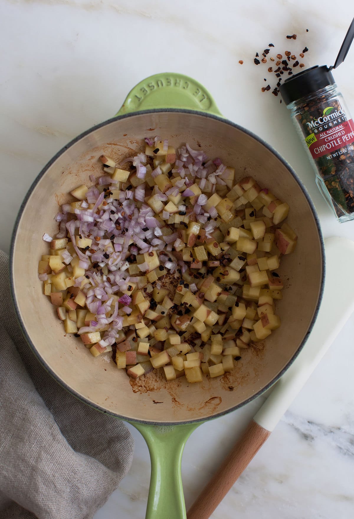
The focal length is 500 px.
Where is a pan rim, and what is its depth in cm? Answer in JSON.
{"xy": [17, 228], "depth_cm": 35.5}
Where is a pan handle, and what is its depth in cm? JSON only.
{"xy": [168, 95], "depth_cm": 36.7}
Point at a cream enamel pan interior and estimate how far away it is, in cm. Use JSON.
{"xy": [153, 387], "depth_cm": 41.7}
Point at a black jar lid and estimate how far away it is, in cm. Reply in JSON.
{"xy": [306, 83], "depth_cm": 39.1}
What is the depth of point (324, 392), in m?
0.447
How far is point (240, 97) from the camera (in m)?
0.431
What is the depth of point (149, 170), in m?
0.417
